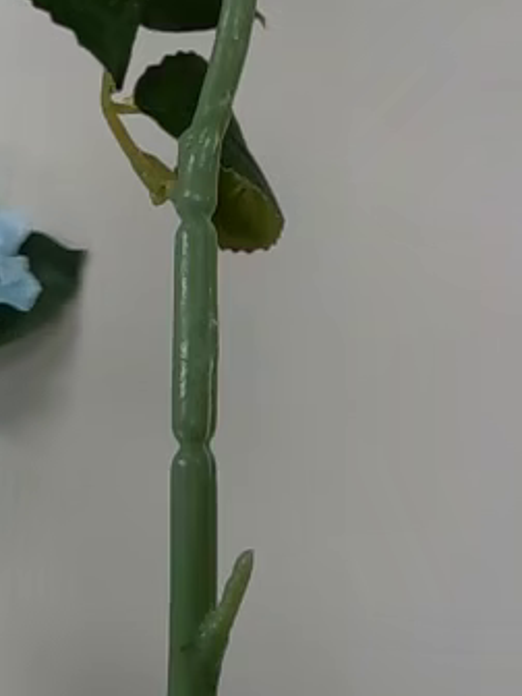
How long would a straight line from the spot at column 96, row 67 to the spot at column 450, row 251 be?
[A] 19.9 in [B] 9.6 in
B
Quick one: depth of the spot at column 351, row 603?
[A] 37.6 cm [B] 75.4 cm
A
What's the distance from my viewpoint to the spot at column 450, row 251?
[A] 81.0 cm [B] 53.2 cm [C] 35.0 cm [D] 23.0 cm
C
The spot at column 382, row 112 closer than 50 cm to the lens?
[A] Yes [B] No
A
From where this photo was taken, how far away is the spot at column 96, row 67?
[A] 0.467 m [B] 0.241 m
A
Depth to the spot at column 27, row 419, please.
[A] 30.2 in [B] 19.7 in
B
